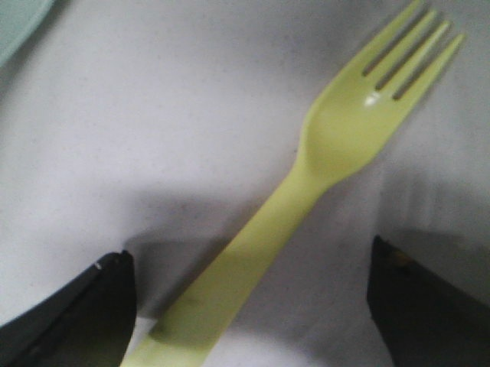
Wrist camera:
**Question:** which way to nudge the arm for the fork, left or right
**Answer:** For the fork, it's right.

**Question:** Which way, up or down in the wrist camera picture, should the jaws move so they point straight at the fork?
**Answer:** Up.

